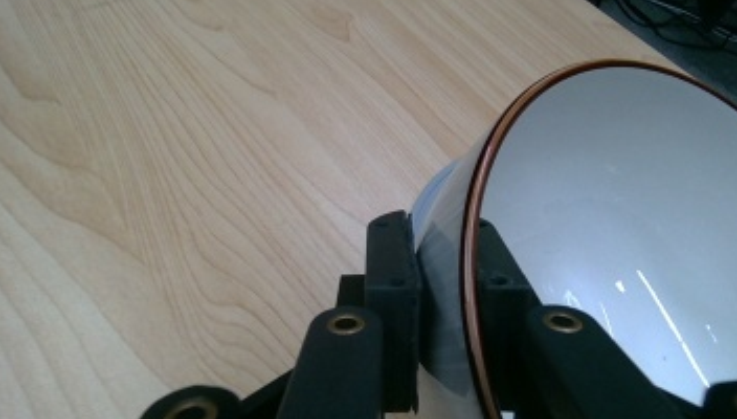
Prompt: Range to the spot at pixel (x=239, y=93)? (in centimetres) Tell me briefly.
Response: The depth is 25.5 centimetres.

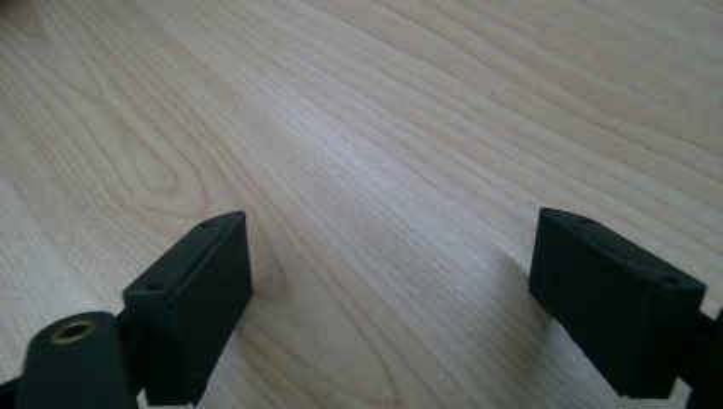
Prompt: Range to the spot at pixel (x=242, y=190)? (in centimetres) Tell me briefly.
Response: The depth is 11.6 centimetres.

